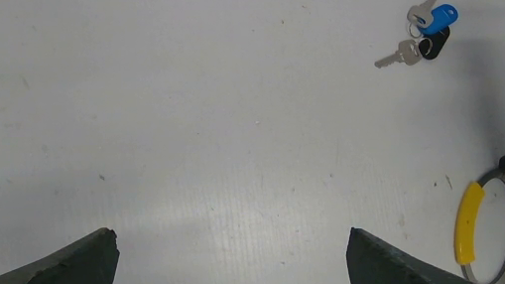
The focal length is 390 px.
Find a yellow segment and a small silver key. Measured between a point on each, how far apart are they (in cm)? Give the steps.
Yellow segment: at (471, 202), depth ≈ 37.7 cm
Small silver key: at (407, 53), depth ≈ 37.8 cm
Gap in the image plane ≈ 15.9 cm
Depth gap = 37.8 − 37.7 = 0.1 cm
Straight-line distance = √(gap in the image plane² + depth gap²) = √(15.9² + 0.1²) = 15.9 cm
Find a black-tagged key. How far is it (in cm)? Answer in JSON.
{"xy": [432, 45], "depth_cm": 38.0}
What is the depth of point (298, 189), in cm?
33.7
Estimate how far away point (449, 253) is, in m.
0.369
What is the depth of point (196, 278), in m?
0.308
